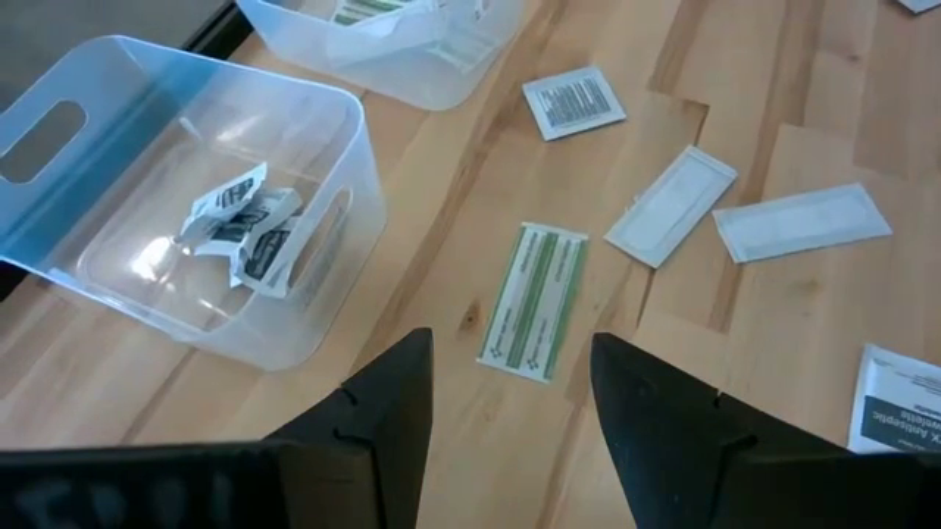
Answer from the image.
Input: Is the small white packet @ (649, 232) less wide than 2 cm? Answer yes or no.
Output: No
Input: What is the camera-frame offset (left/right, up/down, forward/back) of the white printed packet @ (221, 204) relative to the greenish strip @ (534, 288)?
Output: Left: 18.4 cm, up: 4.9 cm and forward: 1.7 cm
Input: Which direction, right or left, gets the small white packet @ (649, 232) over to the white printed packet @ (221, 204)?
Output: Left
